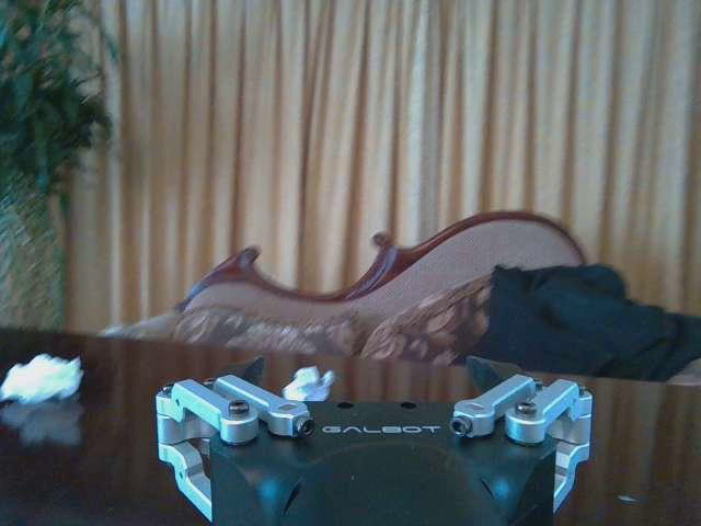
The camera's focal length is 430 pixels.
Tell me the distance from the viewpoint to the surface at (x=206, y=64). The distance between the lens and the surface at (x=206, y=64) is 2.36 meters.
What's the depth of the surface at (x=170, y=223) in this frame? The surface at (x=170, y=223) lies at roughly 2.47 meters from the camera.
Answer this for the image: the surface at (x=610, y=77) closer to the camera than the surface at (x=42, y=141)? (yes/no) no
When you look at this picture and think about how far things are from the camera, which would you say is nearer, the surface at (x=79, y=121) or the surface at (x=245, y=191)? Measured from the camera, the closer of the surface at (x=79, y=121) and the surface at (x=245, y=191) is the surface at (x=79, y=121).
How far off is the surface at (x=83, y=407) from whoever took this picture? The range from the camera to the surface at (x=83, y=407) is 0.39 meters.
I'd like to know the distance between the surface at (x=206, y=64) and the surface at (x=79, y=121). Straight-line distance, the surface at (x=206, y=64) to the surface at (x=79, y=121): 0.78 meters.
